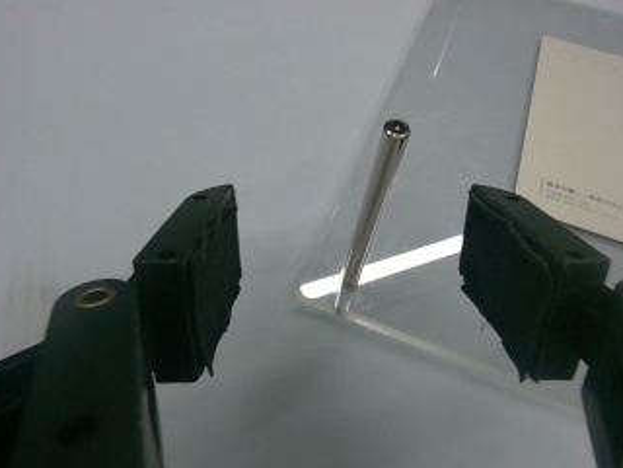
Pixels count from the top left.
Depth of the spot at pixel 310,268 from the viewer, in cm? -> 14.7 centimetres
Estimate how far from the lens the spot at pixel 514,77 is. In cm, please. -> 21.3 centimetres
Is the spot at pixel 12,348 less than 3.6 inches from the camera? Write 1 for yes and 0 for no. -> 0
